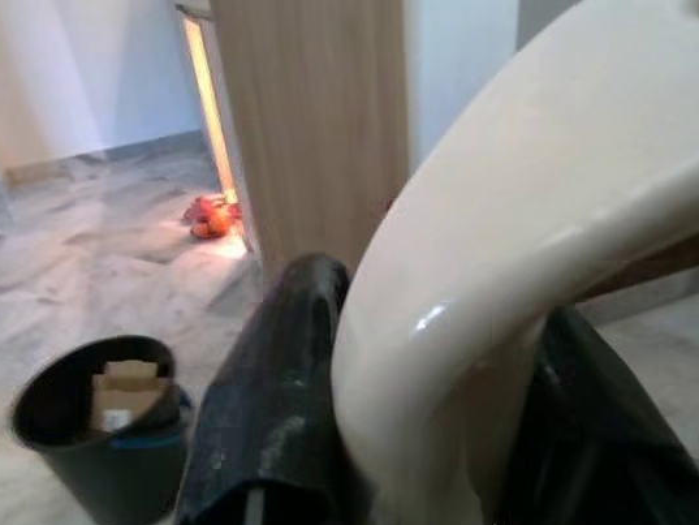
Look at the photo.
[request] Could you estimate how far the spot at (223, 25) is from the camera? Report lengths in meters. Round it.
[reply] 1.08 m
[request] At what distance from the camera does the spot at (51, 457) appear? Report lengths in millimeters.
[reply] 815 mm
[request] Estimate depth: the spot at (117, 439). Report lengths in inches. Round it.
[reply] 32 in
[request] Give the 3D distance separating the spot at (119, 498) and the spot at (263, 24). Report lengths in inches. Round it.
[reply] 37 in
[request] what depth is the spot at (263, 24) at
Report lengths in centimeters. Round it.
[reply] 111 cm
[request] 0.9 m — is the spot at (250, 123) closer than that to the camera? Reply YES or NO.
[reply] NO
